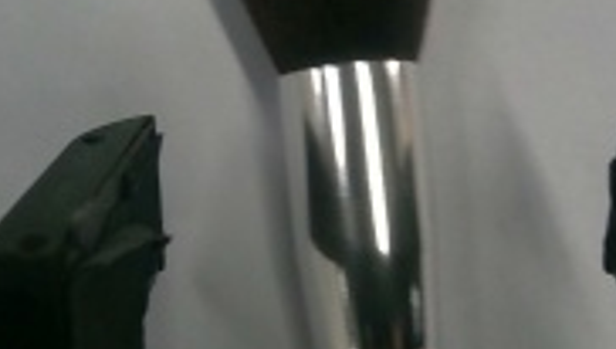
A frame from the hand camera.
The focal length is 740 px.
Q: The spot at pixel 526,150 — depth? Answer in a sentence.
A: From the look of it, the spot at pixel 526,150 is 12 centimeters from the camera.
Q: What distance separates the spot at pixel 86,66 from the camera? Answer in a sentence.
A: The distance between the lens and the spot at pixel 86,66 is 12 centimeters.
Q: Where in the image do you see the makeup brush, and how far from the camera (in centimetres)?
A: 357,150, 10 centimeters
